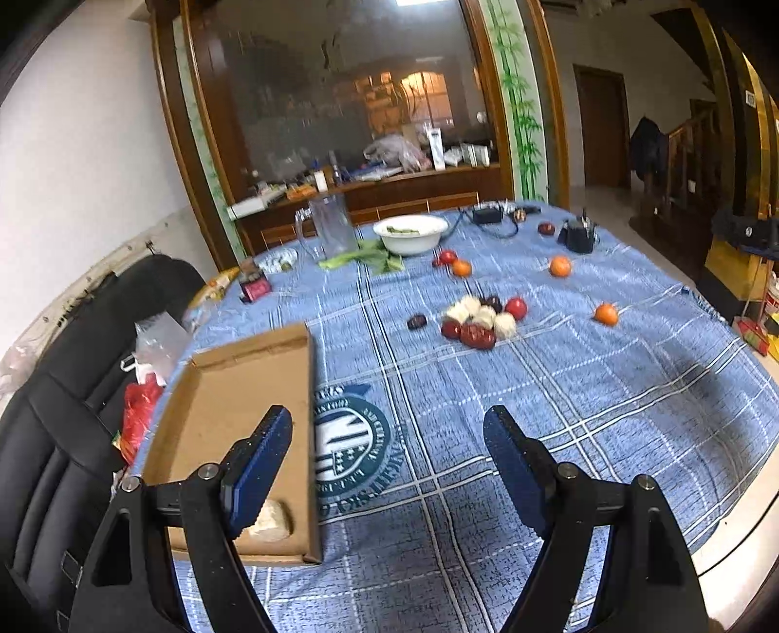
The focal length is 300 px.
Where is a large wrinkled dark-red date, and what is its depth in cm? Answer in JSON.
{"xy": [477, 337], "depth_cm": 33.2}
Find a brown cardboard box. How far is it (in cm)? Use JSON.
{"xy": [225, 390], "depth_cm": 36.1}
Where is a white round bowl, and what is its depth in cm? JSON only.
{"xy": [412, 247], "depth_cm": 55.3}
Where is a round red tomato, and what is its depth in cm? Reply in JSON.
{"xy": [515, 306], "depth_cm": 35.4}
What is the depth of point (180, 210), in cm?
133.8
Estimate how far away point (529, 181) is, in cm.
108.4
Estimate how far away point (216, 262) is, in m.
1.41
